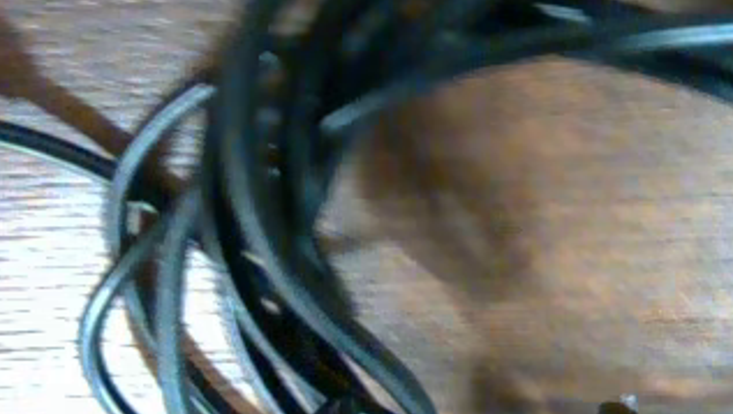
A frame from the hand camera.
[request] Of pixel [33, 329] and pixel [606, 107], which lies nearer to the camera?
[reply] pixel [606, 107]
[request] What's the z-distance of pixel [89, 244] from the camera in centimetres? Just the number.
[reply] 12.6
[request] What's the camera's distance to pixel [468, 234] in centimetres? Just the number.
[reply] 10.8
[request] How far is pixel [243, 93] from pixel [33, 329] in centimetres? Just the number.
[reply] 6.9
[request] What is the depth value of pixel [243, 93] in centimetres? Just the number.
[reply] 9.6
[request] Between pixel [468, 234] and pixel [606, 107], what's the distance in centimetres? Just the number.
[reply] 2.8
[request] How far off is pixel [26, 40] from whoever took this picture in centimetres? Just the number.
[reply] 10.9
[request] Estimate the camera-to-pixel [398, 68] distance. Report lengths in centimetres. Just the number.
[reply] 9.0
